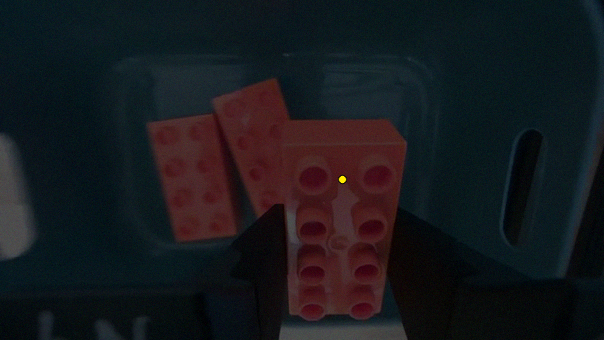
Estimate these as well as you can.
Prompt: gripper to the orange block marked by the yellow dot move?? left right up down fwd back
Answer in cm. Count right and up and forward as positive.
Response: (0.0, 2.6, -2.5)

